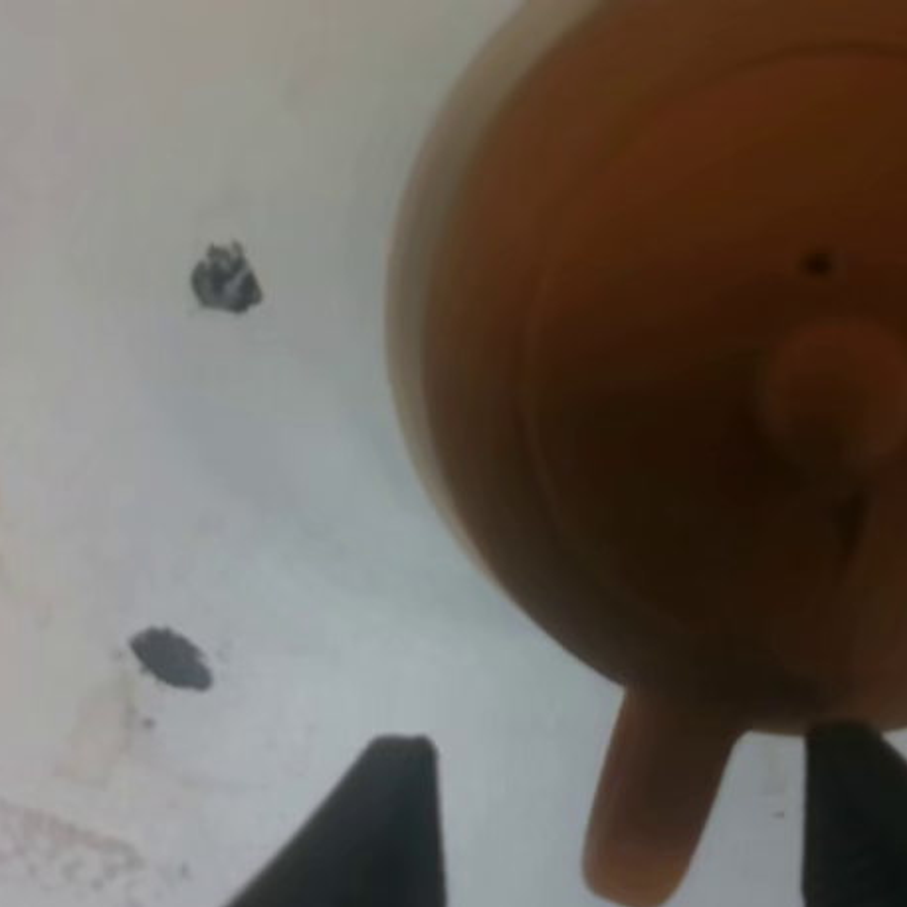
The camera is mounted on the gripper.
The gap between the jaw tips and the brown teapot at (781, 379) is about 4.4 cm.
